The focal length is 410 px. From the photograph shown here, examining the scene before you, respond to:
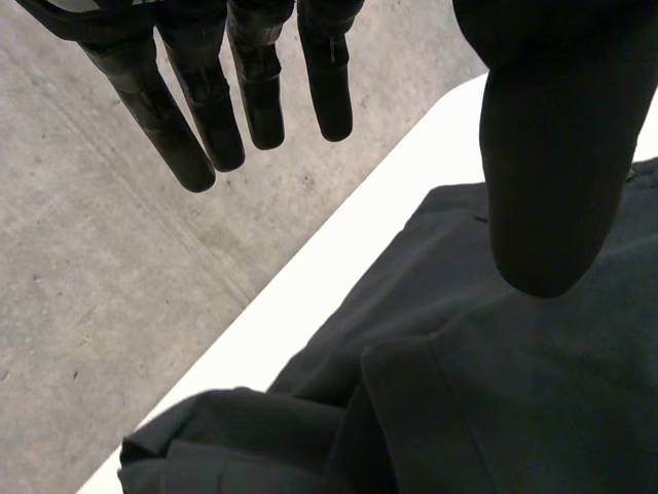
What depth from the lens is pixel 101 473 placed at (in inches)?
18.01

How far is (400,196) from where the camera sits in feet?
1.85

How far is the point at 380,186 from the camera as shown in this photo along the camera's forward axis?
0.65 m

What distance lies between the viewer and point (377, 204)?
59.1 centimetres
